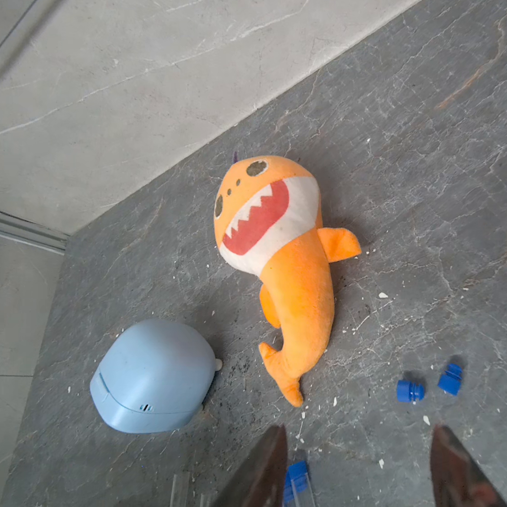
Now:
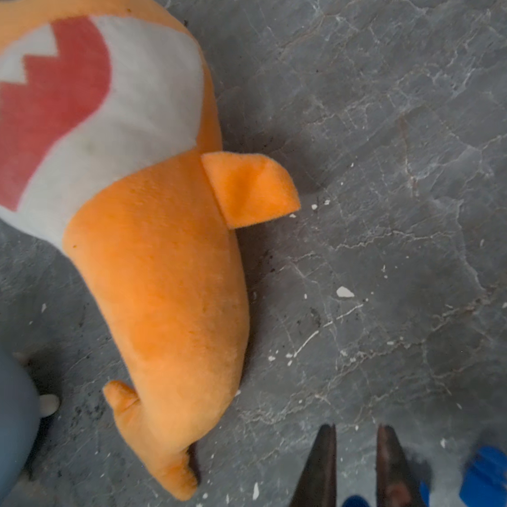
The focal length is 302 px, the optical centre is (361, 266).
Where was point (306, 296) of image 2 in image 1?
[363, 298]
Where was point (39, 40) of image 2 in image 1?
[266, 190]
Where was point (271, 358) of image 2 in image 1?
[344, 331]
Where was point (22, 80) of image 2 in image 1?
[259, 205]
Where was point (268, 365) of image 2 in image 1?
[342, 335]
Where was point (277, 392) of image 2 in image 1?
[347, 349]
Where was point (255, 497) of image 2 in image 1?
[334, 404]
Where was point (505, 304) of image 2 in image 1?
[462, 297]
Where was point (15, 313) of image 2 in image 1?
[195, 317]
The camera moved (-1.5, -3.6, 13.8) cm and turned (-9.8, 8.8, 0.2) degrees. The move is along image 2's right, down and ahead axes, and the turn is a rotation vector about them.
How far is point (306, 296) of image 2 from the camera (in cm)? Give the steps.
Same point in image 1: (363, 298)
Lens distortion: small
Corrected for the turn = (363, 298) rotated by (9.8, -8.8, -0.2) degrees = (316, 246)
Shift in y = 246 - 296 = -50 px
Pixels from centre = 246 - 266 = -20 px
Depth = (focal length * move down - pixels from centre * move ahead) / shift = (302 * (-3.6) - (-20) * 13.8) / (-50) = (-1087.2 - (-276)) / (-50) = -811.2 / (-50) = 16.2 cm
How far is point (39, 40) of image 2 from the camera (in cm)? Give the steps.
Same point in image 1: (266, 190)
Lens distortion: small, but non-square pixels can throw off triangulation
Depth by eye ~ 10.3 cm
